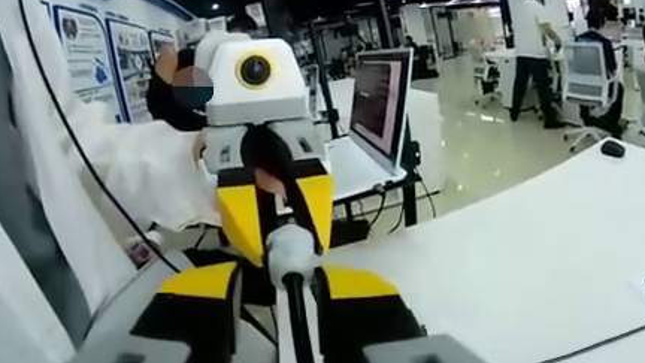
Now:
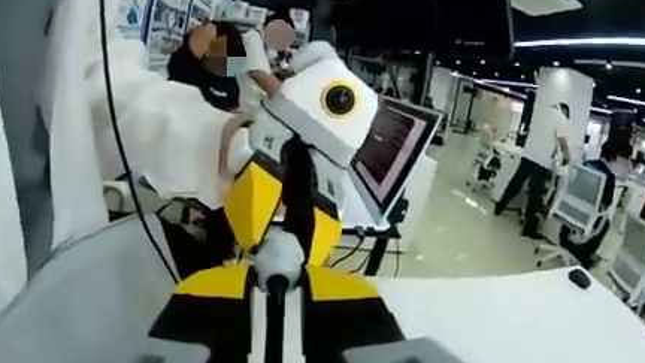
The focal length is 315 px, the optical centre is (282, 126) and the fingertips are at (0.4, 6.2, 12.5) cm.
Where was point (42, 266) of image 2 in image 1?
[87, 333]
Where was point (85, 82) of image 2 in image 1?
[66, 156]
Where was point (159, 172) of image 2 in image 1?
[160, 212]
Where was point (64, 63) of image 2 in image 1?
[38, 147]
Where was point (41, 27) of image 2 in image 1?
[6, 120]
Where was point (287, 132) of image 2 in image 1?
[239, 130]
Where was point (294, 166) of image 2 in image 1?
[264, 152]
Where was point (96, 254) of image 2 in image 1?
[133, 304]
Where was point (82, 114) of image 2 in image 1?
[73, 185]
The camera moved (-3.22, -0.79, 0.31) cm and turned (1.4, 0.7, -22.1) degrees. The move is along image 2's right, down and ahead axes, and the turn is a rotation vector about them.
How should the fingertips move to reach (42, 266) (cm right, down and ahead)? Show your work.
Same point in image 1: (87, 333)
Lens distortion: too large to triangulate
Depth by eye: about 19.0 cm
Right of the camera: about -20.4 cm
Down from the camera: about 12.0 cm
From the fingertips = (right, down, depth) - fingertips = (-20.4, 12.0, 19.0) - (0.4, 6.2, 12.5) = (-20.8, 5.8, 6.5) cm
Is that point where the fingertips would close? no
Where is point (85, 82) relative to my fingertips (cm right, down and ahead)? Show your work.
Same point in image 1: (66, 156)
Lens distortion: too large to triangulate
Depth by eye: about 26.4 cm
Right of the camera: about -19.3 cm
Down from the camera: about -4.3 cm
From the fingertips = (right, down, depth) - fingertips = (-19.3, -4.3, 26.4) - (0.4, 6.2, 12.5) = (-19.7, -10.5, 13.9) cm
Is that point where the fingertips would close? no
